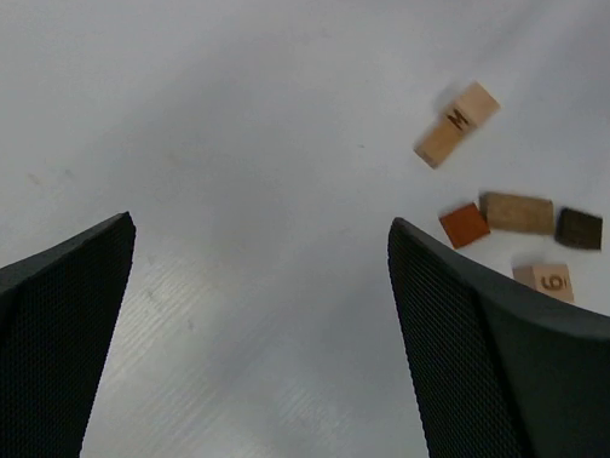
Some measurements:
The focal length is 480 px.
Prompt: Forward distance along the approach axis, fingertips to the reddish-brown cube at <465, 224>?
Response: Something like 13.4cm.

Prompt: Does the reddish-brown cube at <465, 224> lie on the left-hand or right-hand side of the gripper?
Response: Right, judging by the image.

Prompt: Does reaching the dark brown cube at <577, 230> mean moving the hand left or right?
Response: For the dark brown cube at <577, 230>, it's right.

